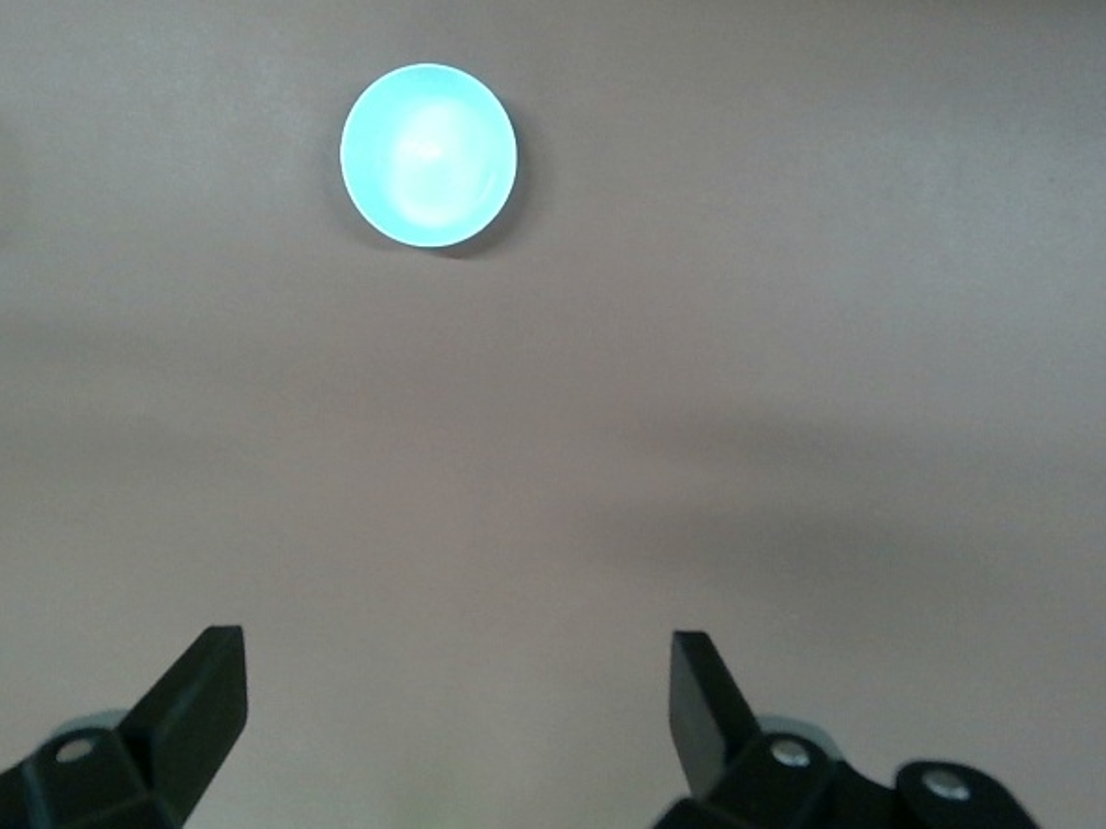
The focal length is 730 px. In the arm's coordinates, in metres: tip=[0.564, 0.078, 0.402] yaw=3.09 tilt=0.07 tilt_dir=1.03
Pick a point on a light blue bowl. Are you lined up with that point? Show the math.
Light blue bowl: at (426, 133)
Spot straight below the gripper: (510, 370)
Error right in the image ≈ -0.058 m
Error up in the image ≈ 0.175 m
Image right, in the arm's axes = (cos(yaw), sin(yaw)) = (cos(3.09), sin(3.09)) = (-0.999, 0.052)
Image up, in the arm's axes = (-sin(yaw), cos(yaw)) = (-0.052, -0.999)
Move = error right × image right + error up × image up = -0.058 × (-0.999, 0.052) + 0.175 × (-0.052, -0.999) = (0.049, -0.178) m
Target = tip + move = (0.564, 0.078) + (0.049, -0.178) = (0.613, -0.100) m
Distance to move = √(0.049² + (-0.178)²) = 0.185 m
Lined up (within 0.02 m)? 0.185 ≥ 0.02, so no
